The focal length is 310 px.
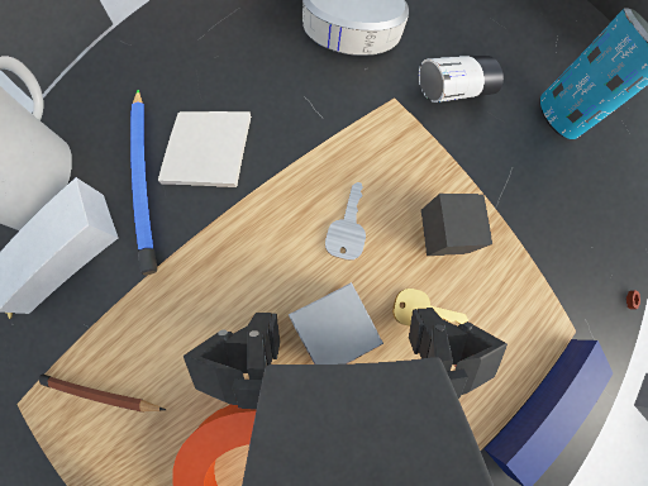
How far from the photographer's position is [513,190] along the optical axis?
19.5cm

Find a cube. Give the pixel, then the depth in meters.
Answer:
(336,328), 0.136 meters

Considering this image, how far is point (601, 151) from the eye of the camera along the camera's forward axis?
21.5cm

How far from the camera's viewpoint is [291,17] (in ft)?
0.720

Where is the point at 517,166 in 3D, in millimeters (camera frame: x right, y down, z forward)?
(149, -59, 200)

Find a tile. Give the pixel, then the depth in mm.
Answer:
(205, 148), 181 mm

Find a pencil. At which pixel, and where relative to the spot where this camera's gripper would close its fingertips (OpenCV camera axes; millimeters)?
[141,190], offset (-127, -77, 11)

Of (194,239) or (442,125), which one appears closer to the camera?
(194,239)

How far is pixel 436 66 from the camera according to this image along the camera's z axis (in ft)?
0.582

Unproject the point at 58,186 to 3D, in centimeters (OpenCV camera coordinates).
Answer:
(-19.8, -4.2, 16.7)

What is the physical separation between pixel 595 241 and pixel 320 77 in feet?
0.870

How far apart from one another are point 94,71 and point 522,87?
1.320ft

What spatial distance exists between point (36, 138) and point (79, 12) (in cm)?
152.3

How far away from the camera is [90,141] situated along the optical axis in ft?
0.607

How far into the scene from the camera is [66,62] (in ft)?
3.079

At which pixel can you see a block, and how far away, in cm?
(456, 224), 15.4 cm

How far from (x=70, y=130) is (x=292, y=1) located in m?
0.231

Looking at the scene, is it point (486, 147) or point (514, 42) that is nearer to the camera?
point (486, 147)

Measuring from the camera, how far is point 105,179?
17.9cm

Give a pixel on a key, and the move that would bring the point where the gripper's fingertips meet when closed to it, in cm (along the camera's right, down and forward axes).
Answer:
[418, 301], offset (4.3, -1.0, 1.2)

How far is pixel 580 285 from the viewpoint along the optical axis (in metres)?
0.183

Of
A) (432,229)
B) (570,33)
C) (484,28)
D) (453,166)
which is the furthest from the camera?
(570,33)
